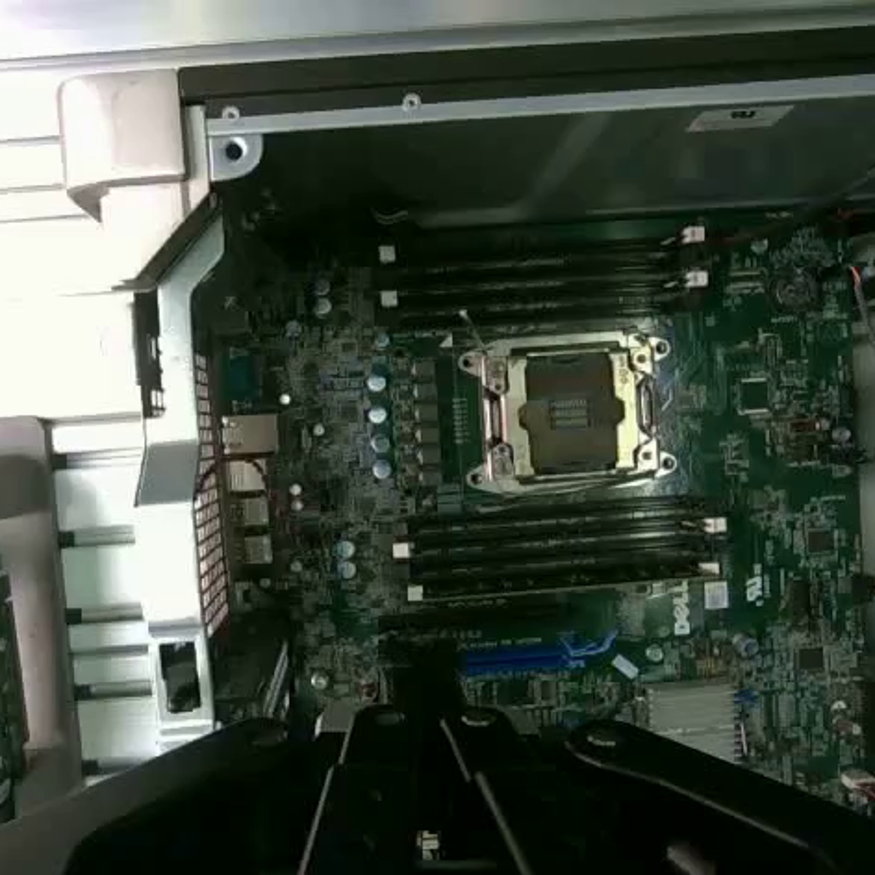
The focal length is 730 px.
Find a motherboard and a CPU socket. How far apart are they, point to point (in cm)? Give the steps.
Motherboard: at (553, 453), depth ≈ 34.8 cm
CPU socket: at (570, 418), depth ≈ 34.8 cm
Gap in the image plane ≈ 1.9 cm
Depth gap = 34.8 − 34.8 = 0.0 cm
Straight-line distance = √(gap in the image plane² + depth gap²) = √(1.9² + 0.0²) = 1.9 cm
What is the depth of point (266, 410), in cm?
34.3
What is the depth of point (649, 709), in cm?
35.3
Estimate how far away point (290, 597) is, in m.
0.351
